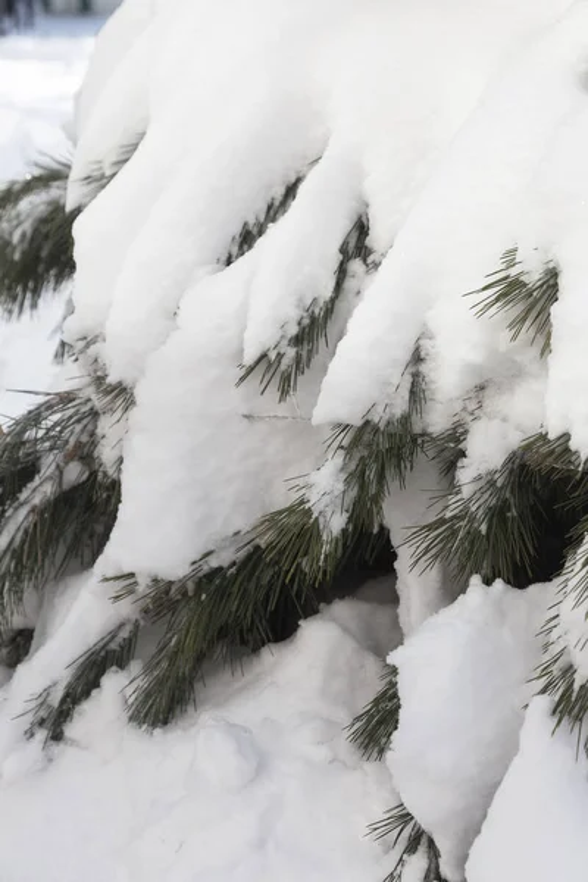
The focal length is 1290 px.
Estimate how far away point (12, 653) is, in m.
1.71
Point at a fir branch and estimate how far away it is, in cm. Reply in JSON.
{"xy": [232, 604], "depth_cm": 140.3}
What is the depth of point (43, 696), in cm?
151.8
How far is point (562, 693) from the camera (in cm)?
111.6
